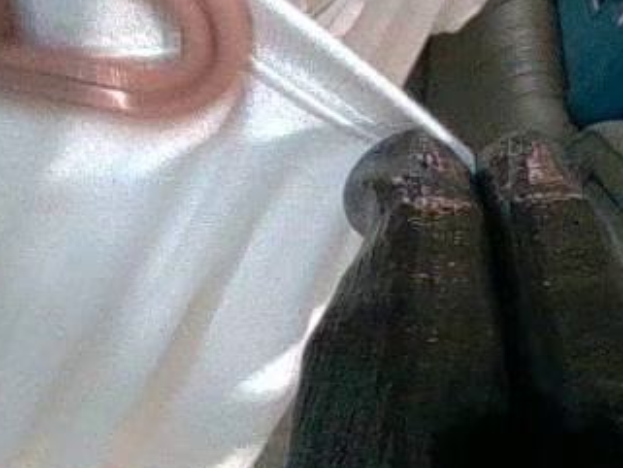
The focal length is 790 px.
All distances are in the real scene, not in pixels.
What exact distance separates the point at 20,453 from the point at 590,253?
152mm

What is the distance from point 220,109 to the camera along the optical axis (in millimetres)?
117

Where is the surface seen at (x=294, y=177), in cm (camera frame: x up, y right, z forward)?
(0.9, -0.2, 12.1)

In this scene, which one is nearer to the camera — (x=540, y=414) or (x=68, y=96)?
(x=540, y=414)

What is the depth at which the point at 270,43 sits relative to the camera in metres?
0.105

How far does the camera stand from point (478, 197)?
0.280 feet

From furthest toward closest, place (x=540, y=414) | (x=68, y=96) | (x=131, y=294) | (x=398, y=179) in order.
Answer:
(x=131, y=294)
(x=68, y=96)
(x=398, y=179)
(x=540, y=414)

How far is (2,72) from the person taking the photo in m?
0.116

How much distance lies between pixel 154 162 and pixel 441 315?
7.2cm

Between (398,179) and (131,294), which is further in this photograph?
(131,294)

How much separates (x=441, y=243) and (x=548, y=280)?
1.0 centimetres

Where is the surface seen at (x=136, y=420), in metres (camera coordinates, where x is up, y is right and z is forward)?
(-0.037, -0.035, 0.171)

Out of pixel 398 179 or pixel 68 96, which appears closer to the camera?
pixel 398 179

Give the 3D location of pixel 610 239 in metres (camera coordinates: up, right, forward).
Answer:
(-0.001, 0.029, 0.073)

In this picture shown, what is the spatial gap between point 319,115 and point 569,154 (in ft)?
3.049

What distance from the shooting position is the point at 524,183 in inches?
3.23

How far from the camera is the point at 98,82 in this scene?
0.371 feet

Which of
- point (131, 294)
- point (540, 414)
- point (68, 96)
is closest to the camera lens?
point (540, 414)

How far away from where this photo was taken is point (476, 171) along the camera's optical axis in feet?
0.306

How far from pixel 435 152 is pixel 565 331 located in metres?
0.037

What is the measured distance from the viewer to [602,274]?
6.7 cm

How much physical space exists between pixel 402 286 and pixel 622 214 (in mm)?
874

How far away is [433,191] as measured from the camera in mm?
81
